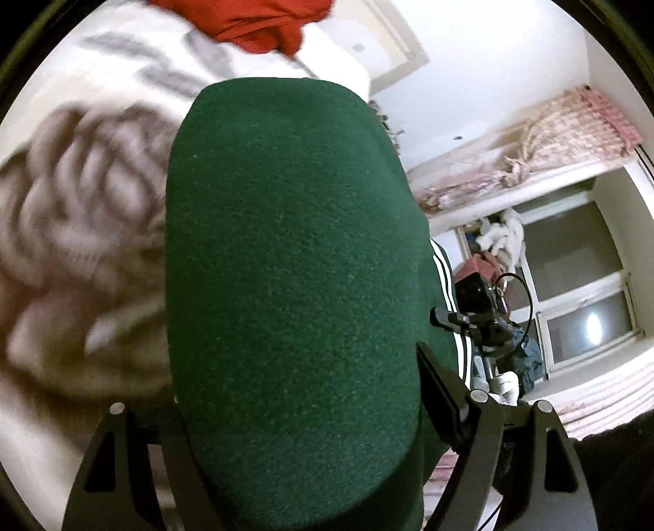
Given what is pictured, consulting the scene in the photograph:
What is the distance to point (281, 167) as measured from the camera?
0.297 feet

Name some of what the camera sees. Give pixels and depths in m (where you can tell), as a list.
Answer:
- dark green garment (290, 266): 0.081 m
- red garment (254, 24)
- window (580, 294)

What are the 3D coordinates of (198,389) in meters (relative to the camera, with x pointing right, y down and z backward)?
(-0.040, 0.034, -0.065)

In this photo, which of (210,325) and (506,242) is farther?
(506,242)

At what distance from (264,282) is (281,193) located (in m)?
0.03

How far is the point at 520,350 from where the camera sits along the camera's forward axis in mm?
1118

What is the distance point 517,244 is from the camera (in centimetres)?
136.5

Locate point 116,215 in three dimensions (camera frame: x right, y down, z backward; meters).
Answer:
(-0.206, -0.061, -0.174)

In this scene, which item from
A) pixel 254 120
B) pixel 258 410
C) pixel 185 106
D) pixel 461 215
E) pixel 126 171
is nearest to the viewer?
pixel 258 410

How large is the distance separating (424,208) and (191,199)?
4.746 ft

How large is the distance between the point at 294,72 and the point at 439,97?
1113 mm

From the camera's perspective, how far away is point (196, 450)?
0.06 metres

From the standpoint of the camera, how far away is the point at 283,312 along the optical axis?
0.249ft

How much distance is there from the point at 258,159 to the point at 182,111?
1.055 feet

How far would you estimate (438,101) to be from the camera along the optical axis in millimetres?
1217

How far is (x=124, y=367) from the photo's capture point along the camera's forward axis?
0.487 feet

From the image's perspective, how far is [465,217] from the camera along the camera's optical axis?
1232 mm

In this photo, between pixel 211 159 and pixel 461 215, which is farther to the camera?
pixel 461 215
